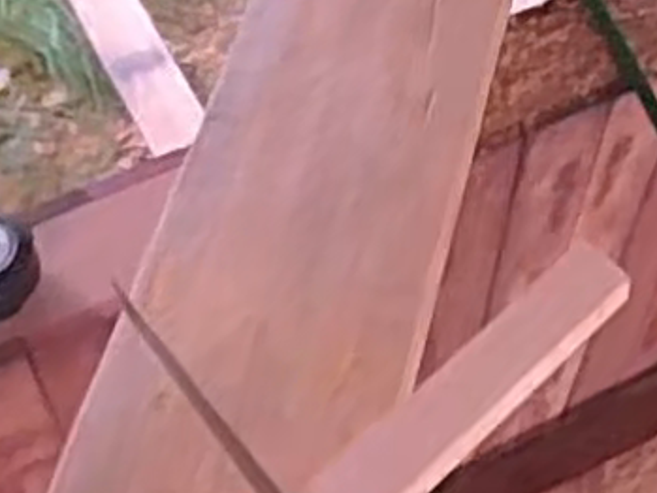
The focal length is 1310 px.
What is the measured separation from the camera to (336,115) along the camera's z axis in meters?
0.73

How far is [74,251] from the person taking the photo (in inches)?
30.44

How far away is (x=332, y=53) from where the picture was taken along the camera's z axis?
2.477 feet

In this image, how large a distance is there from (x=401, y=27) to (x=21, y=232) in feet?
0.81

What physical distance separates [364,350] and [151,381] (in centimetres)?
10.4

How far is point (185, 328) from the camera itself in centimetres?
66.7

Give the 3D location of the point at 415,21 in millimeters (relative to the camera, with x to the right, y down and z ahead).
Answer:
(51, -133, 764)

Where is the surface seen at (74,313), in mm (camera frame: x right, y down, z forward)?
(-144, 37, 760)

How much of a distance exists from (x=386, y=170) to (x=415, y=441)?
0.561ft

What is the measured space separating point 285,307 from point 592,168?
312 mm

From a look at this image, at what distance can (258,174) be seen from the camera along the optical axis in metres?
0.71

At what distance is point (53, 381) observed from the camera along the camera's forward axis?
0.76 meters

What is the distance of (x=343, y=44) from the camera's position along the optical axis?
758mm

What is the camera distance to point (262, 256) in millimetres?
690

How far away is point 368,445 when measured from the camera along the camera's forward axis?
0.60 m

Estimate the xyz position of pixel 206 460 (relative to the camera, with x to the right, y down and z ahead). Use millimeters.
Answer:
(-57, 99, 628)
